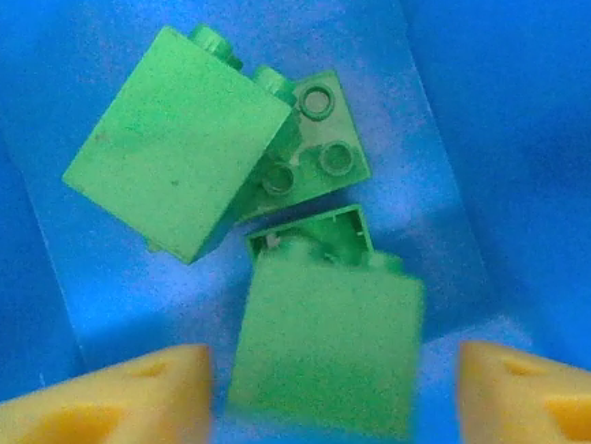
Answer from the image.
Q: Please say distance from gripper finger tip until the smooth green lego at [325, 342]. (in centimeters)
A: 0.5 centimetres.
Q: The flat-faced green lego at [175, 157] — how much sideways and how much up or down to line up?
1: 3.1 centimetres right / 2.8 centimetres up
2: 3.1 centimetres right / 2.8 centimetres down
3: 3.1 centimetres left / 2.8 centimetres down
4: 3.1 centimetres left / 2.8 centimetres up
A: 4
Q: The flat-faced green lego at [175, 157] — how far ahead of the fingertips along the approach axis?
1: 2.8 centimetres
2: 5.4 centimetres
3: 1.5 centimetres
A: 1
